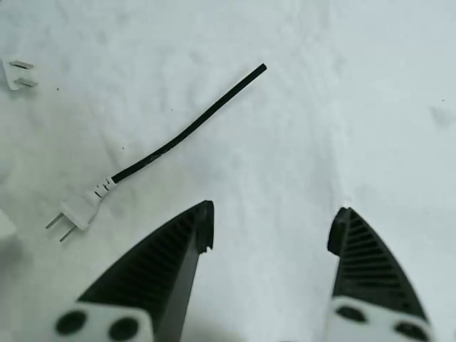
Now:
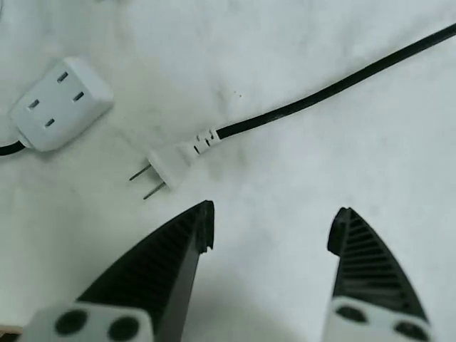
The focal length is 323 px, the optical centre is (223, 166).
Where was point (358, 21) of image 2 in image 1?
[195, 81]
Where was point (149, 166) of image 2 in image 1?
[61, 215]
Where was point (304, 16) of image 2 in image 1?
[159, 84]
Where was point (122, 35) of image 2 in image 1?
[30, 119]
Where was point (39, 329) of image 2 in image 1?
on the gripper
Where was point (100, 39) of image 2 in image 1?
[14, 125]
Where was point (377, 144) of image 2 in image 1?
[231, 164]
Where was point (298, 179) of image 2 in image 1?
[181, 202]
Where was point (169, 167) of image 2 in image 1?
[78, 214]
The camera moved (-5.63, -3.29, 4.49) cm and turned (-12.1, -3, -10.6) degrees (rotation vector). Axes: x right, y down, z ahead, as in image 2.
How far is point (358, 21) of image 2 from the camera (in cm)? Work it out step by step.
Same point in image 1: (195, 81)
Lens distortion: small
Without the rotation = (195, 81) rotated by (12.1, 3, 10.6) degrees = (234, 1)
Disparity in x = 234 - 358 = -124 px
Pixels from centre = 234 - 223 = 11 px
Depth = (focal length * move right - pixels from centre * move ahead) / disparity = (323 * (-5.63) - 11 * 4.49) / (-124) = (-1818.49 - 49.39) / (-124) = -1867.88 / (-124) = 15.1 cm
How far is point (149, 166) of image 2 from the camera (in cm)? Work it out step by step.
Same point in image 1: (61, 215)
Lens distortion: small
Without the rotation = (61, 215) rotated by (12.1, 3, 10.6) degrees = (82, 118)
Disparity in x = 82 - 149 = -67 px
Pixels from centre = 82 - 223 = -141 px
Depth = (focal length * move right - pixels from centre * move ahead) / disparity = (323 * (-5.63) - (-141) * 4.49) / (-67) = (-1818.49 - (-633.09)) / (-67) = -1185.4 / (-67) = 17.7 cm
